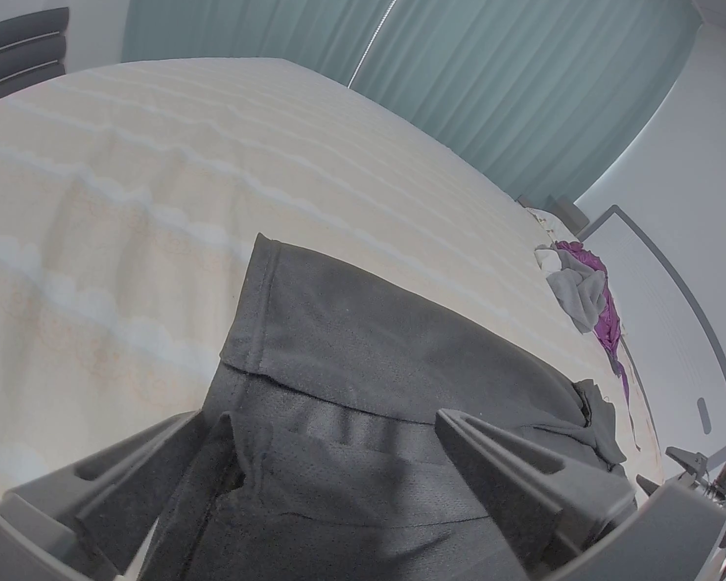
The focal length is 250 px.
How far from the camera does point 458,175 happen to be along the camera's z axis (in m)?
0.737

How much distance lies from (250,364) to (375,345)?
77mm

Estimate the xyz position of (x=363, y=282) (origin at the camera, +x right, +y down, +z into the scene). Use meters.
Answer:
(0.000, -0.006, 0.183)

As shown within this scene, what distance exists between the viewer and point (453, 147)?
1460 mm

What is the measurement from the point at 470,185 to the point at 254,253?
0.769m

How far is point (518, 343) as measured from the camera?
277mm

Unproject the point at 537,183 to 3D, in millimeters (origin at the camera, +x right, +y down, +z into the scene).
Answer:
(1267, -747, 1587)

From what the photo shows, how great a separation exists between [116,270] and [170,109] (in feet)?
0.847

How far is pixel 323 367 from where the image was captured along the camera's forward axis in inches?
4.93

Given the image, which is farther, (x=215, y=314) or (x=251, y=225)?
(x=251, y=225)

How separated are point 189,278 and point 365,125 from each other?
1.970ft

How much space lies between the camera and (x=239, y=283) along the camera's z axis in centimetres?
13.4

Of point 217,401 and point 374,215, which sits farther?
point 374,215

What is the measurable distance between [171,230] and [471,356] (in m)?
0.234

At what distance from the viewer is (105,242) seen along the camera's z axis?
95mm

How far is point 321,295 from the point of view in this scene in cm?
15.8

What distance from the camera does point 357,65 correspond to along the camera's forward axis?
1148 millimetres

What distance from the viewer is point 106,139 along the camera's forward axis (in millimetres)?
131

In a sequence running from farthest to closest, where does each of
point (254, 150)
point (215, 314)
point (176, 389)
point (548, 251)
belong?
point (548, 251) > point (254, 150) > point (215, 314) > point (176, 389)

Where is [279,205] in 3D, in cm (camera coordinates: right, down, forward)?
(-6.7, -7.0, 19.6)

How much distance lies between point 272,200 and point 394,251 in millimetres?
123

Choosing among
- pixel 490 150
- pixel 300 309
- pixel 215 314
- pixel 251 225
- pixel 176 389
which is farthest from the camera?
pixel 490 150

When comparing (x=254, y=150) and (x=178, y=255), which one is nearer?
(x=178, y=255)
